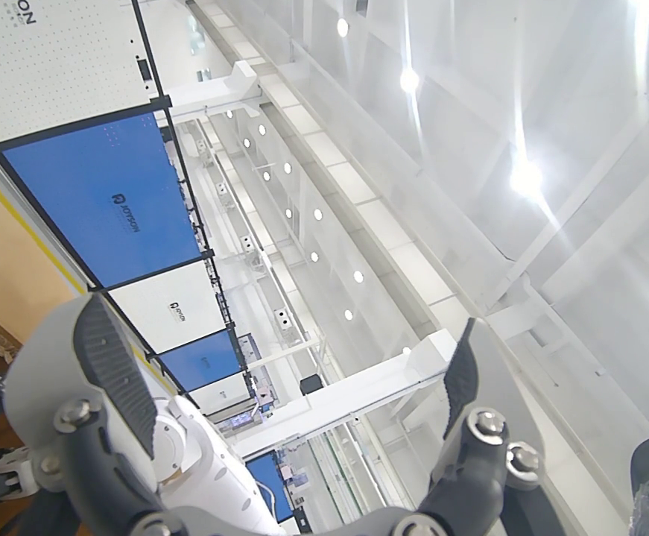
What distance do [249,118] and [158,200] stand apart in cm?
658.2

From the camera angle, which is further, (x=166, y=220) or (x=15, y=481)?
(x=166, y=220)

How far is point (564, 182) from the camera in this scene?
424.5 cm

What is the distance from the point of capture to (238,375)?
209.51 inches

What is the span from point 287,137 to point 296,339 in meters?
4.468

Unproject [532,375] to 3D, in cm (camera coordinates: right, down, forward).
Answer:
(277.2, 143.4, 482.5)

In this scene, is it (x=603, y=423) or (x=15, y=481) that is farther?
(x=603, y=423)

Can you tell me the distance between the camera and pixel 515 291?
5030mm

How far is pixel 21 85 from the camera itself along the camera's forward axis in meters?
1.820

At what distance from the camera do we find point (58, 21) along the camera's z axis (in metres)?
1.726

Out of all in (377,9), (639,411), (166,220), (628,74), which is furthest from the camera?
(377,9)

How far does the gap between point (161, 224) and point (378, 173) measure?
16.090 feet

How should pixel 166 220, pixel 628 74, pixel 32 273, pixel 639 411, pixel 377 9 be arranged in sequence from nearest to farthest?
pixel 32 273 < pixel 166 220 < pixel 628 74 < pixel 639 411 < pixel 377 9

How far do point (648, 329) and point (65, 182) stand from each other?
5.478m

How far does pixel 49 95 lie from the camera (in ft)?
6.285

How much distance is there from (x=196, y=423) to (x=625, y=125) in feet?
14.925

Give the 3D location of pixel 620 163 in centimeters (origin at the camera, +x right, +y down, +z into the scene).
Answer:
(288.0, -102.1, 365.5)

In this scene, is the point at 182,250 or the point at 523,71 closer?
the point at 182,250

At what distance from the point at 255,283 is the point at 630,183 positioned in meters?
5.877

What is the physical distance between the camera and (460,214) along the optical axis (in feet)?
18.402

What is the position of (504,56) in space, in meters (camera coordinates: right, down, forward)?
(2.098, -2.488, 4.477)

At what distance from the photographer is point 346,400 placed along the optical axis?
5256mm

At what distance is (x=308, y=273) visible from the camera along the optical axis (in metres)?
8.128
